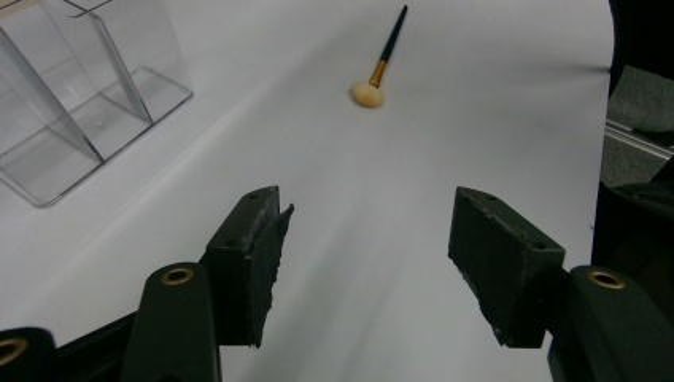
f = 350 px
Kindly provide the distance between the organizer at pixel 81,96 and the point at 447,163. Give it in metres. Leave out the unit.
Answer:
0.232
Which is farther away in this picture, the point at 549,163 or the organizer at pixel 81,96?
Answer:
point at 549,163
Now find how far the point at 549,163 is from the point at 159,50. Give it in metres. Leave out the unit.
Answer:
0.286
So how far is the point at 371,163 from the point at 23,104, in metres? Leave out the unit.
Answer:
0.196
Distance between the point at 259,112 and the point at 558,350 please
Give it in metres. Leave out the unit.
Answer:
0.238
Which is the more distant of the point at 23,104 and the point at 447,163?
Answer:
point at 447,163
Which is the more faraway one, the point at 159,50 or the point at 259,112?
Answer:
point at 259,112
Tell me how far into the scene the point at 371,163 sits, measured from the camera. Give it in metres. Leave out the unit.
Answer:
0.245
